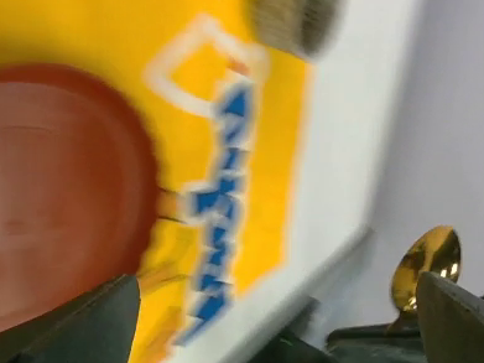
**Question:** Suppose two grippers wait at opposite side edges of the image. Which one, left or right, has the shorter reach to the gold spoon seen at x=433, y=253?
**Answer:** right

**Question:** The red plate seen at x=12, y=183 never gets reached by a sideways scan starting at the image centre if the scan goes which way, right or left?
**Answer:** right

